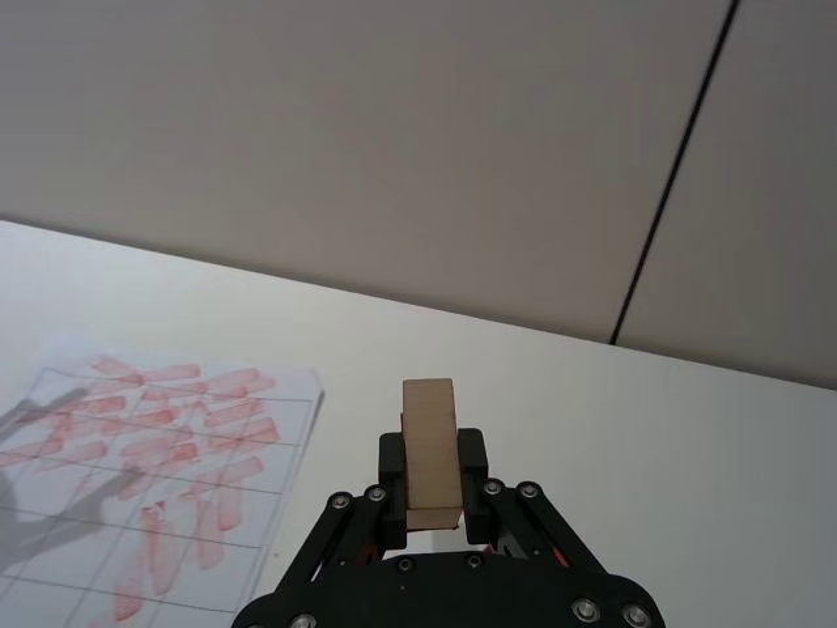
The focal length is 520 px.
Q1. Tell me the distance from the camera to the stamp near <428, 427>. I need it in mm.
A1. Roughly 168 millimetres.

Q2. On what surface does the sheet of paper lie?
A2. The sheet of paper lies on a white tabletop.

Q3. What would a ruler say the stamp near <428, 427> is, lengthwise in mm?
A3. Roughly 48 millimetres.

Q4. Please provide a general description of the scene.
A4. A black robotic gripper holds a light wooden block above a white surface. To the left is a sheet with grid lines and many reddish marks, partly covered by a shadow. A plain, pale panelled surface with a dark seam forms the background.

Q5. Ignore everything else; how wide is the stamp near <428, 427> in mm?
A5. Somewhere near 17 millimetres.

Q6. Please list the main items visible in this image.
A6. Gripper, wooden block, marked paper, white table, wall panels

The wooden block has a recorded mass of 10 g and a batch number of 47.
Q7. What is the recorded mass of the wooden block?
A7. The recorded mass of the wooden block is 10 g.

